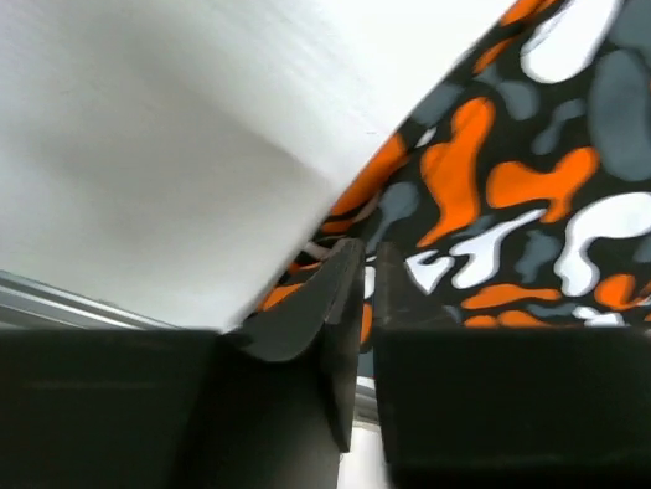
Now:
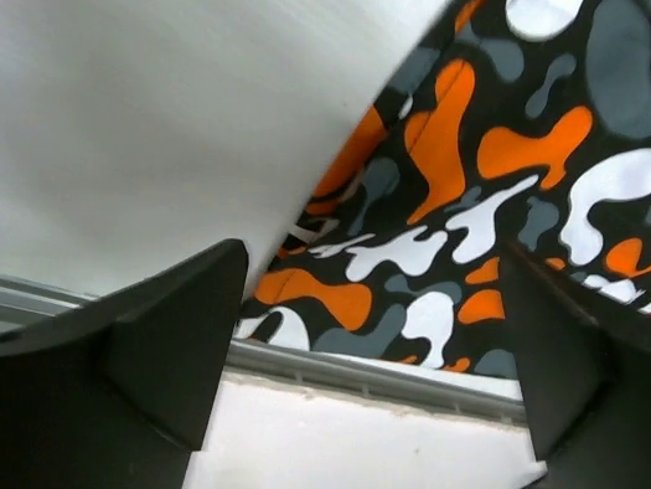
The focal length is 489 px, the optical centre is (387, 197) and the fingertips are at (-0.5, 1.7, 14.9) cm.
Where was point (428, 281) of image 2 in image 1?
[429, 303]
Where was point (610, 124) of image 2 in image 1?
[609, 166]
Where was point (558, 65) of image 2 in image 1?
[567, 108]
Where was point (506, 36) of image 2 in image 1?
[523, 79]
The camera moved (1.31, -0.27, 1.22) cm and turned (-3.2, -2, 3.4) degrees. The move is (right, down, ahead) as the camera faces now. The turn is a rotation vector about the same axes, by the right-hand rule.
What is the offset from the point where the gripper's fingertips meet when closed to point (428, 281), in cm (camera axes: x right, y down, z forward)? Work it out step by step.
In image 1: (429, 303)
Lens distortion: small
Corrected for the turn = (429, 303) rotated by (3.2, 2, -3.4) degrees = (451, 272)
Parallax in x = 451 − 428 = 23 px
Pixels from centre = 451 − 387 = 64 px
Depth = (focal length × move right − pixels from centre × move ahead) / parallax = (489 × 1.31 − 64 × 1.22) / 23 = (640.59 − 78.08) / 23 = 562.51 / 23 = 24.5 cm
Right of the camera = (x − centre x) × depth / focal length = (428 − 387) × 24.5 / 489 = 2.1 cm
Down from the camera = (y − centre y) × depth / focal length = (281 − 197) × 24.5 / 489 = 4.2 cm
Offset = (right, down, depth) − fingertips = (2.1, 4.2, 24.5) − (-0.5, 1.7, 14.9) = (2.6, 2.5, 9.6) cm
Would the fingertips close on that exact spot? no
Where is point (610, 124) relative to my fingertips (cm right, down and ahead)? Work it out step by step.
In image 1: (609, 166)
Lens distortion: small
Corrected for the turn = (609, 166) rotated by (3.2, 2, -3.4) degrees = (628, 124)
Parallax in x = 628 − 610 = 18 px
Pixels from centre = 628 − 387 = 241 px
Depth = (focal length × move right − pixels from centre × move ahead) / parallax = (489 × 1.31 − 241 × 1.22) / 18 = (640.59 − 294.02) / 18 = 346.57 / 18 = 19.3 cm
Right of the camera = (x − centre x) × depth / focal length = (610 − 387) × 19.3 / 489 = 8.8 cm
Down from the camera = (y − centre y) × depth / focal length = (124 − 197) × 19.3 / 489 = -2.9 cm
Offset = (right, down, depth) − fingertips = (8.8, -2.9, 19.3) − (-0.5, 1.7, 14.9) = (9.3, -4.6, 4.4) cm
Would the fingertips close on that exact spot? no
